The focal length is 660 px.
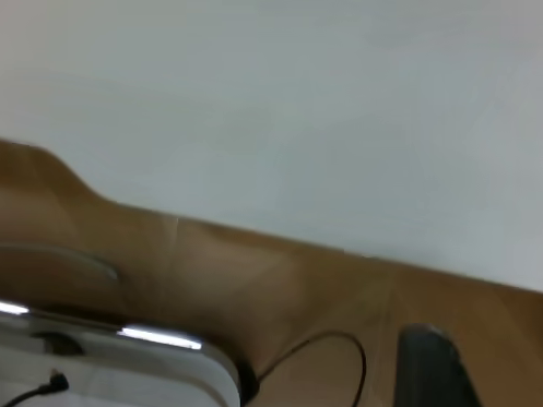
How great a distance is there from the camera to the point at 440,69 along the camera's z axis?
1.391 ft

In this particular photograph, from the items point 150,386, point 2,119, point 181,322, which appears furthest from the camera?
point 181,322

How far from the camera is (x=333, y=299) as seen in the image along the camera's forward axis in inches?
45.84

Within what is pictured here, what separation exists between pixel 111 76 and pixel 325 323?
0.824 meters

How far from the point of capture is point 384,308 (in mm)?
1166

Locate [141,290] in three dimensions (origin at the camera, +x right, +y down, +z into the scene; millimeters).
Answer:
(-228, 153, 1163)

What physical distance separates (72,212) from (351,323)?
20.64 inches

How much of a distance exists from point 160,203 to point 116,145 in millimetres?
46

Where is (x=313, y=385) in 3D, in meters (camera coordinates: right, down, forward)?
(0.072, 0.317, 1.167)

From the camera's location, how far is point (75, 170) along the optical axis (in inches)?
16.44

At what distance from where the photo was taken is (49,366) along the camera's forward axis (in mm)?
701

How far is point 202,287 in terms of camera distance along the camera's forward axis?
1163mm

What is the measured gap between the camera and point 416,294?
116.6cm

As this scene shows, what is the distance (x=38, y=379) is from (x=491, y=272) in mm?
485

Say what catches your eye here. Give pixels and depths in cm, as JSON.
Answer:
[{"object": "wooden floor", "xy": [235, 271], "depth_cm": 116.2}, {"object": "white box", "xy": [109, 405], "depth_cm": 68.7}]

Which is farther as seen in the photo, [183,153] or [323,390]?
[323,390]

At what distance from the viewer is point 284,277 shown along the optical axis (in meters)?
1.162

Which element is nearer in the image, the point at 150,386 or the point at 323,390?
the point at 150,386
